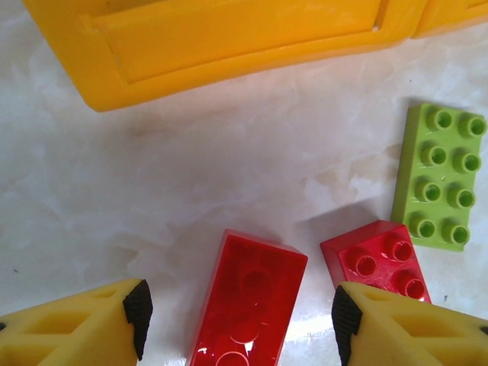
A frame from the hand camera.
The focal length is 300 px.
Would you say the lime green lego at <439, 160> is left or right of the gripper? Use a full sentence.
With respect to the fingers, the lime green lego at <439, 160> is located on the right.

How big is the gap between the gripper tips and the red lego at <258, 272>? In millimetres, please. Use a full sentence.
The separation between the fingertips and the red lego at <258, 272> measures 24 millimetres.

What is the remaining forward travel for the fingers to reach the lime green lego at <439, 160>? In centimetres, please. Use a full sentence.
Along where the gripper points, the separation between its tips and the lime green lego at <439, 160> is 5.6 centimetres.

